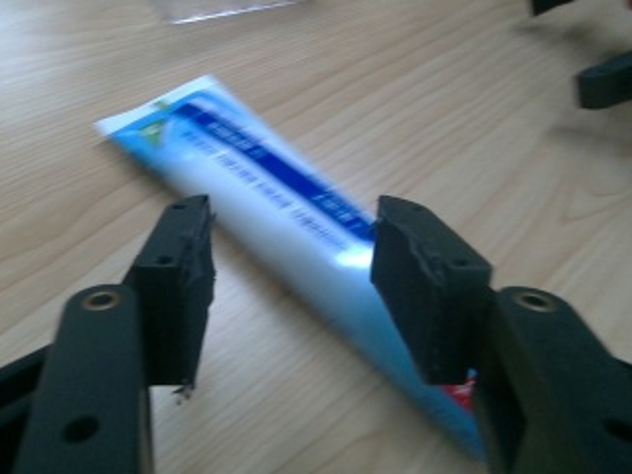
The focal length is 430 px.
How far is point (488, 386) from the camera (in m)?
0.07
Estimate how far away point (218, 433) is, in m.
0.13
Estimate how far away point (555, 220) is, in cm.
20.1
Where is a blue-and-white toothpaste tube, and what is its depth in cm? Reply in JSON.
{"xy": [192, 133], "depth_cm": 16.9}
